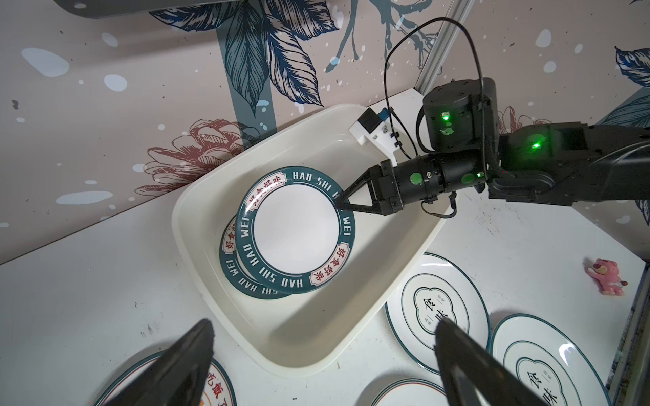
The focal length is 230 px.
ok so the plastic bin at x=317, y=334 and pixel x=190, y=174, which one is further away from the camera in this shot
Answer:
pixel x=190, y=174
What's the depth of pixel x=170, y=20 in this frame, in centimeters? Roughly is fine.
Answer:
31 centimeters
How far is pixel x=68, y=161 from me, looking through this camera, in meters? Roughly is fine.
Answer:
0.34 meters
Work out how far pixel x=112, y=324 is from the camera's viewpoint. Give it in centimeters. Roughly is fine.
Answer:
33 centimeters
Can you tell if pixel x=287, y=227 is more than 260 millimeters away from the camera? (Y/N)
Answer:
Y
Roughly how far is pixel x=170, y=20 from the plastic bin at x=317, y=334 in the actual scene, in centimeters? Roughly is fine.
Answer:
47 centimeters
